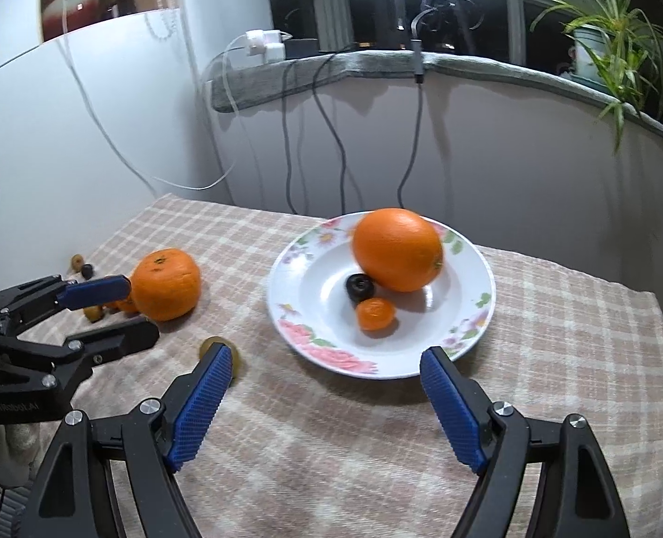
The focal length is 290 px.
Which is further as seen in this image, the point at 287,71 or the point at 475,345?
the point at 287,71

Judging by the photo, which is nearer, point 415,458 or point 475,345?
point 415,458

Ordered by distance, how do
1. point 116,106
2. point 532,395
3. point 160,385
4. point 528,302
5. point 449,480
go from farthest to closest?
1. point 116,106
2. point 528,302
3. point 160,385
4. point 532,395
5. point 449,480

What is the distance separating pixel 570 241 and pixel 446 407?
475 millimetres

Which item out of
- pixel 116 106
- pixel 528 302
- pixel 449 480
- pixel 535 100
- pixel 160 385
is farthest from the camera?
pixel 116 106

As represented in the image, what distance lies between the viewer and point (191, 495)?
0.417 ft

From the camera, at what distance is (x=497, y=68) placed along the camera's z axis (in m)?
0.271

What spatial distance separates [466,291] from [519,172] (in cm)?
28.2

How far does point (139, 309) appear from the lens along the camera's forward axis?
22.8 centimetres

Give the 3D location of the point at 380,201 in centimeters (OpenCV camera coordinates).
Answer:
(8.9, -12.2, 51.0)

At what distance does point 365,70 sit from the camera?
34.9cm

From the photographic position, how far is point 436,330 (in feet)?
0.660

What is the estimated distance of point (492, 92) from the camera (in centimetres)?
29.9

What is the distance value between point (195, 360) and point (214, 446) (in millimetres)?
80

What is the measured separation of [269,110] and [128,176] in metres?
0.292

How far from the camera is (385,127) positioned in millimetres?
413

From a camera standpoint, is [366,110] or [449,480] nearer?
[449,480]

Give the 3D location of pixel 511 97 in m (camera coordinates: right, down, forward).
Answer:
(0.250, -0.237, 0.290)

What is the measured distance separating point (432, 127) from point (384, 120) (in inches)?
3.03

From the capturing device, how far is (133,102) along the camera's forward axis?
371mm

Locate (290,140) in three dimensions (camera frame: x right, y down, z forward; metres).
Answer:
(-0.076, -0.242, 0.504)

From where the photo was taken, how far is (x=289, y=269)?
0.245 meters

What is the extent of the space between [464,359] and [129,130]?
23.46 inches
